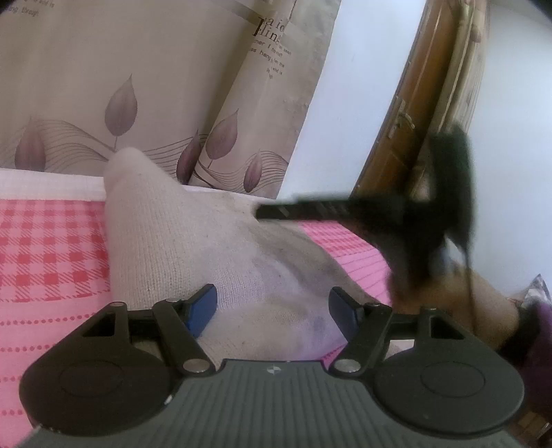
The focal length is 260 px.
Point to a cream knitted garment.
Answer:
(179, 241)

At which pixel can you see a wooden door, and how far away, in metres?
(414,103), 0.891 metres

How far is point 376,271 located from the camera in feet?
1.470

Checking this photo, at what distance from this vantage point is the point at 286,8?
12.49 inches

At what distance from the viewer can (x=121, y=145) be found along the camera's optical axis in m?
0.337

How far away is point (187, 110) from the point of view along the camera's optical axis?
385 mm

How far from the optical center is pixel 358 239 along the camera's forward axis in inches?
23.62

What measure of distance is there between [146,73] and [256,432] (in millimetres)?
421

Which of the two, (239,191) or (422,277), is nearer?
(422,277)

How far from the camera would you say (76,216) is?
0.698ft

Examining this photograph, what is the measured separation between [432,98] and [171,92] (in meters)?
1.219

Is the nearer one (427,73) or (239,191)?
(239,191)

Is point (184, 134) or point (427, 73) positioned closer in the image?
point (184, 134)

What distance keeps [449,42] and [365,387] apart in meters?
1.639

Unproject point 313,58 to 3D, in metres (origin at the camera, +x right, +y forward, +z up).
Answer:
(0.084, 0.480, 0.381)

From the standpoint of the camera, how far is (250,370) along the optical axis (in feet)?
0.197

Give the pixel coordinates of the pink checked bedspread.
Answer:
(48, 248)

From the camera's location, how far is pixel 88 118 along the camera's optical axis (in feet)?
0.899

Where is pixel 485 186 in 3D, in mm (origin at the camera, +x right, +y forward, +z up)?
(1199, 1103, 244)

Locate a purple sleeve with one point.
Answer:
[539,350]

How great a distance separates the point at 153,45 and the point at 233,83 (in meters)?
0.152
